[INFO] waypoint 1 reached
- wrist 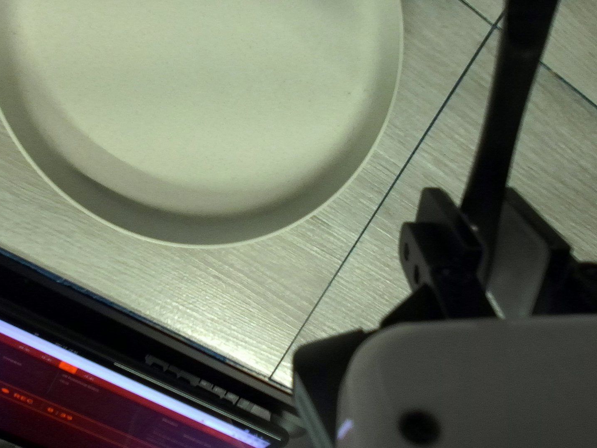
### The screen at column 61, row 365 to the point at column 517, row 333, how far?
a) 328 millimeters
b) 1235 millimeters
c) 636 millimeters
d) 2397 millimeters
a) 328 millimeters

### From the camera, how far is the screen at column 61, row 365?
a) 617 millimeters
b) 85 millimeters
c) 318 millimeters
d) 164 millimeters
c) 318 millimeters

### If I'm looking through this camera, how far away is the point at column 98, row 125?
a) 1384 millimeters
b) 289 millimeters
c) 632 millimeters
b) 289 millimeters

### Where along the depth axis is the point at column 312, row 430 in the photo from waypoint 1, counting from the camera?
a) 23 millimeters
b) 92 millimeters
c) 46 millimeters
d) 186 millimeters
b) 92 millimeters

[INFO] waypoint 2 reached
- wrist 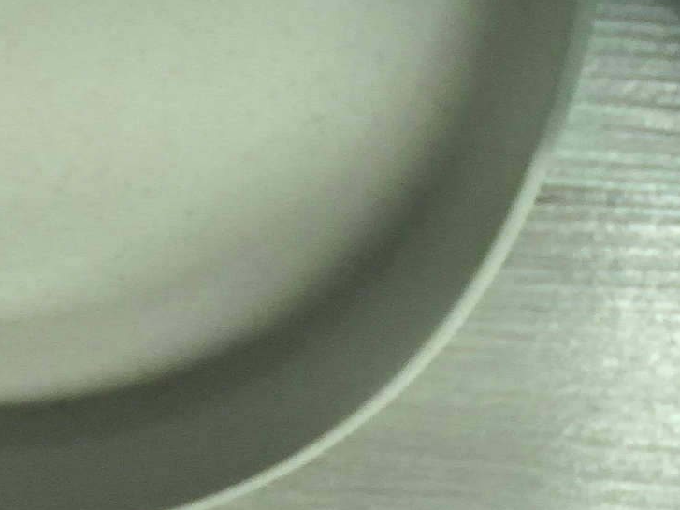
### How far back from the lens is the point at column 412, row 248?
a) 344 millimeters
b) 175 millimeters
b) 175 millimeters

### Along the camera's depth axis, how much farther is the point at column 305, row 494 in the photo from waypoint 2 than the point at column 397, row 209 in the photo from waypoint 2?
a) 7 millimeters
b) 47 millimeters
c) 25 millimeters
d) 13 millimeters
b) 47 millimeters

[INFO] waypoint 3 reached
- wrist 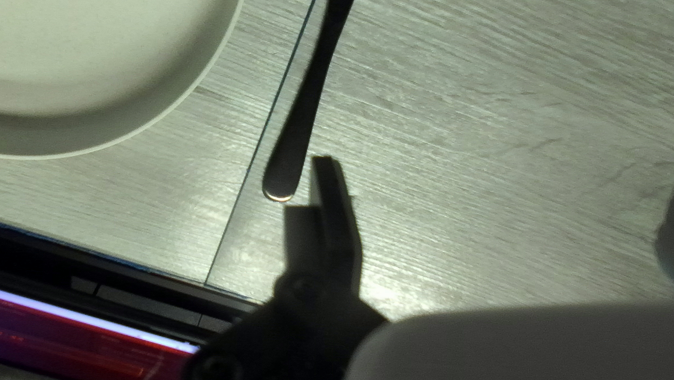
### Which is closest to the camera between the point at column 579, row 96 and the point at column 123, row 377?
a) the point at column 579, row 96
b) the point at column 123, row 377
a) the point at column 579, row 96

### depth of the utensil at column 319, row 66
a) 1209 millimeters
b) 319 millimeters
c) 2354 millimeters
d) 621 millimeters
b) 319 millimeters

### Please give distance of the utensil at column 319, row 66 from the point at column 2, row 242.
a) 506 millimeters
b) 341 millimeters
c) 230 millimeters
c) 230 millimeters

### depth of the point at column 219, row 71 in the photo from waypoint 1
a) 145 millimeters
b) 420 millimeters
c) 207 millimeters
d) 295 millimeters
d) 295 millimeters

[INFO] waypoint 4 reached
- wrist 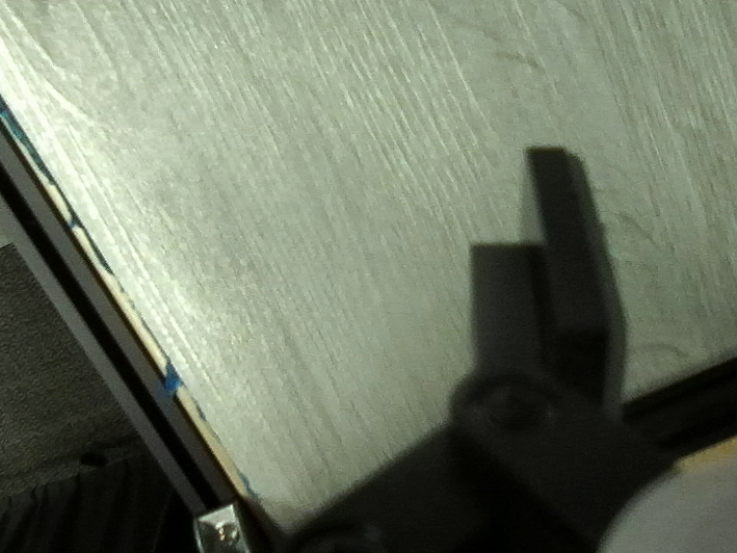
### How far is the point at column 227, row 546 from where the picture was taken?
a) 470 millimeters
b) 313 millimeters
a) 470 millimeters

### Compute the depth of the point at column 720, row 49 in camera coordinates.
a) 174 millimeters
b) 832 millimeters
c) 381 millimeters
c) 381 millimeters

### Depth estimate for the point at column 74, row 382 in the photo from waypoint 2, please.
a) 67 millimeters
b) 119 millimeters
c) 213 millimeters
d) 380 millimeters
c) 213 millimeters

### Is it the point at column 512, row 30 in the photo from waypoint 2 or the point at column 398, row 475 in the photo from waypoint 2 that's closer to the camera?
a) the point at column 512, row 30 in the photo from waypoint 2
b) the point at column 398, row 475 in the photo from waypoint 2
a) the point at column 512, row 30 in the photo from waypoint 2

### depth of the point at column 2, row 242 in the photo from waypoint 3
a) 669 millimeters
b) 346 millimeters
b) 346 millimeters

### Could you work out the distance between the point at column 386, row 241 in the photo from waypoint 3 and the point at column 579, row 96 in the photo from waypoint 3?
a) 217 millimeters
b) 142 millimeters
b) 142 millimeters

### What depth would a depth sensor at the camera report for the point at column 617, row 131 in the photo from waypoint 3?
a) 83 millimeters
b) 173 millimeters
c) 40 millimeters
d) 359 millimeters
d) 359 millimeters

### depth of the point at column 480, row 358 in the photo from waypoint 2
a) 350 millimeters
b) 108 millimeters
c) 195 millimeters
c) 195 millimeters

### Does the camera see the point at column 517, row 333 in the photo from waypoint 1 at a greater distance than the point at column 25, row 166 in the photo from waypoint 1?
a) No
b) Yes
a) No

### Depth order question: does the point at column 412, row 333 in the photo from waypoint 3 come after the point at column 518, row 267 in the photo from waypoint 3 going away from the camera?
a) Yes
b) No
b) No

